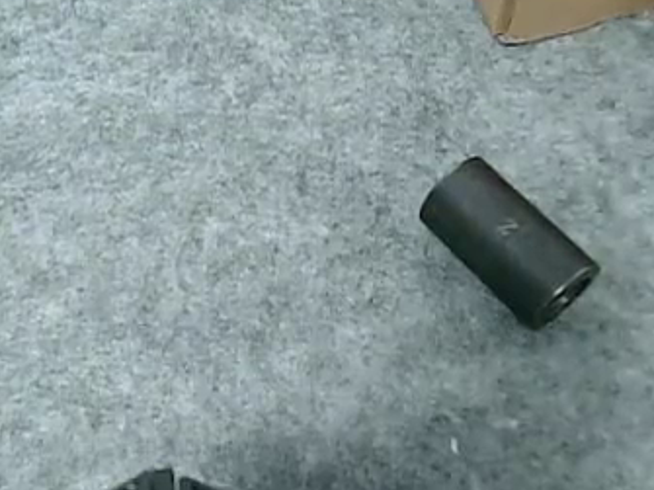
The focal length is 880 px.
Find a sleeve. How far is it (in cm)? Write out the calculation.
Pixel: (510, 239)
Edge pixels: (473, 274), (538, 209)
Span in pixels = √((538 - 473)² + (274 - 209)²) = 92 px
True span ≈ 1.8 cm
Depth = focal length · true span / span in pixels = 880 · 1.8 / 92 = 17.2 cm
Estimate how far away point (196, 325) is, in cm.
18.8
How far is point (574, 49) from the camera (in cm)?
21.3
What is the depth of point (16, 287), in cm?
19.5
